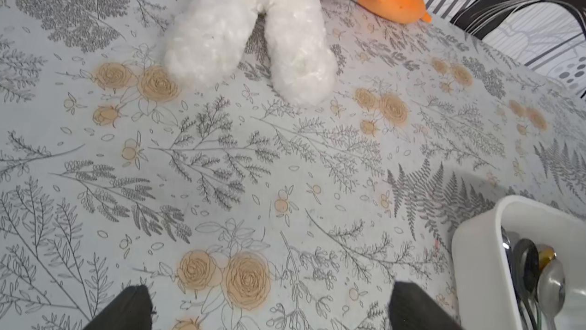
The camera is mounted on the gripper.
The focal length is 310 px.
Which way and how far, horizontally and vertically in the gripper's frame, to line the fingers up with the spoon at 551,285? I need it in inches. Right: 11.5 inches, down: 7.7 inches
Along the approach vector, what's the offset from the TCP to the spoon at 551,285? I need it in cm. 15.1 centimeters
